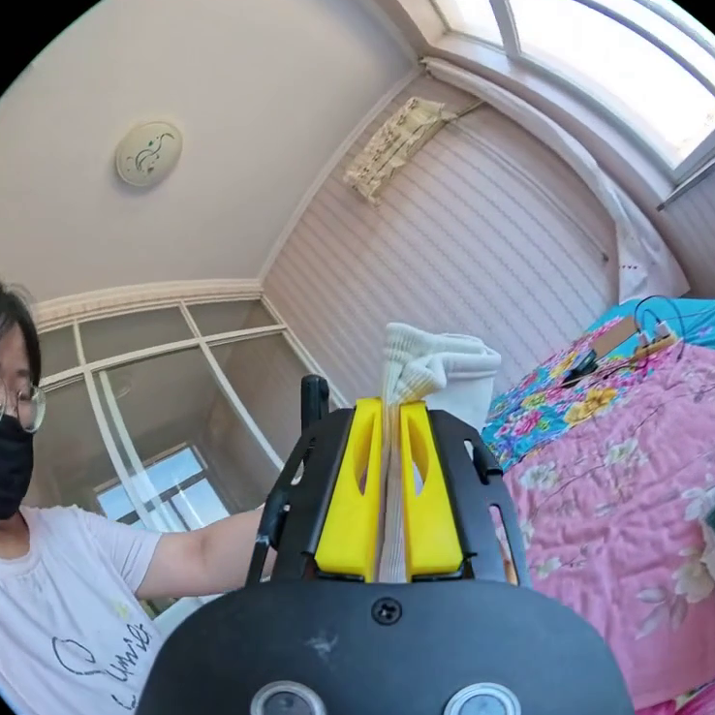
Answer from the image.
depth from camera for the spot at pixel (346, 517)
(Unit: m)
0.064 metres
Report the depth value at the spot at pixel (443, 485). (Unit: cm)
6.9 centimetres
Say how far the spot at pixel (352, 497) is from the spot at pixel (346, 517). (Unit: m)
0.007 metres
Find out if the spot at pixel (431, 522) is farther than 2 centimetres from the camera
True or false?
true
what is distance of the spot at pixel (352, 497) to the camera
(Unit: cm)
6.9 centimetres
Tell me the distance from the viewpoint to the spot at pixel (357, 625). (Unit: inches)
1.4 inches
